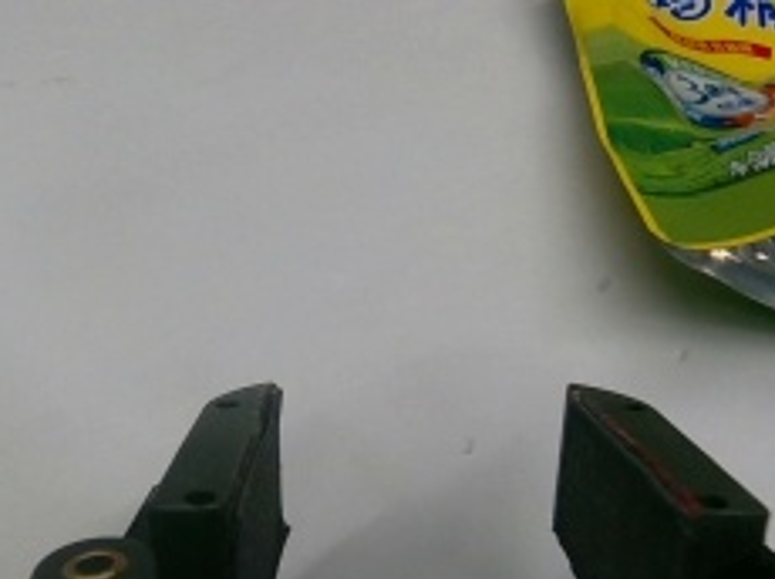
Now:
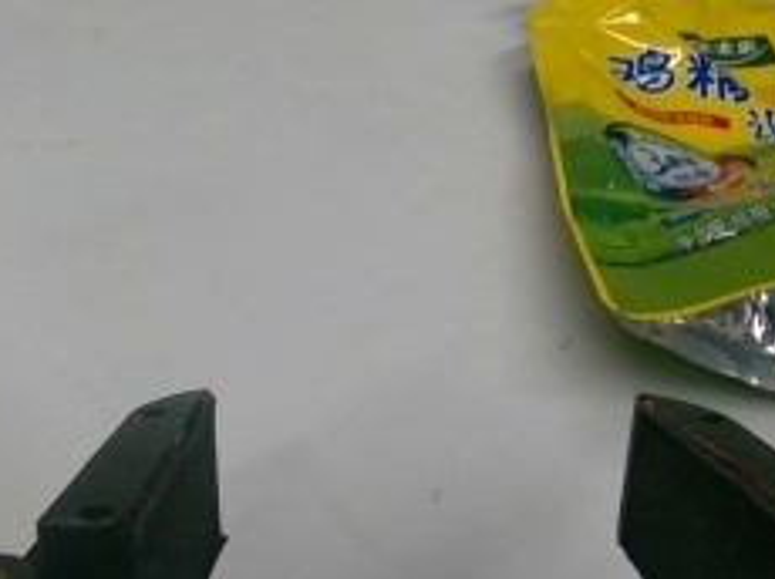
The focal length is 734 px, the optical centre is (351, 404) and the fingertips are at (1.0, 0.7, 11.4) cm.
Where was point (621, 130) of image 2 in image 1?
[657, 57]
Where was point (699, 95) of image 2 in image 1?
[738, 23]
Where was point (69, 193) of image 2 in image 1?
[63, 132]
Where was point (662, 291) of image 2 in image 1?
[716, 220]
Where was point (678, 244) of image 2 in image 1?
[731, 170]
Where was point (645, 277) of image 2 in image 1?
[696, 206]
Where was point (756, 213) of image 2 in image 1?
out of view
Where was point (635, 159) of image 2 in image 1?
[673, 88]
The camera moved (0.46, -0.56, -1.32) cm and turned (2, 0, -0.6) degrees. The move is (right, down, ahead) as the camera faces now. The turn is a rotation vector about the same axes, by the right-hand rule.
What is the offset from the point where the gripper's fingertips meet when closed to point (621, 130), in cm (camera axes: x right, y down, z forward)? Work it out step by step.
In image 1: (657, 57)
Lens distortion: small
Corrected for the turn = (657, 57) rotated by (-2, 0, 0.6) degrees = (656, 91)
Parallax in y = 91 - 130 = -39 px
Pixels from centre = 91 - 404 = -313 px
Depth = (focal length × move down - pixels from centre × move ahead) / parallax = (734 × (-0.56) - (-313) × (-1.32)) / (-39) = (-411.04 - 413.16) / (-39) = -824.2 / (-39) = 21.1 cm
Right of the camera = (x - centre x) × depth / focal length = (621 - 351) × 21.1 / 734 = 7.8 cm
Down from the camera = (y - centre y) × depth / focal length = (130 - 404) × 21.1 / 734 = -7.9 cm
Offset = (right, down, depth) - fingertips = (7.8, -7.9, 21.1) - (1.0, 0.7, 11.4) = (6.8, -8.6, 9.7) cm
Would the fingertips close on that exact spot? no
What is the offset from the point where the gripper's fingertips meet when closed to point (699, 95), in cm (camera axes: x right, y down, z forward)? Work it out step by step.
In image 1: (738, 23)
Lens distortion: small
Corrected for the turn = (738, 23) rotated by (-2, 0, 0.6) degrees = (735, 59)
Parallax in x = 735 - 699 = 36 px
Pixels from centre = 735 - 351 = 384 px
Depth = (focal length × move right - pixels from centre × move ahead) / parallax = (734 × 0.46 - 384 × (-1.32)) / 36 = (337.64 - (-506.88)) / 36 = 844.52 / 36 = 23.5 cm
Right of the camera ≈ 11.3 cm
Down from the camera ≈ -10.0 cm
Offset = (right, down, depth) - fingertips = (11.3, -10.0, 23.5) - (1.0, 0.7, 11.4) = (10.3, -10.7, 12.1) cm
Would the fingertips close on that exact spot? no
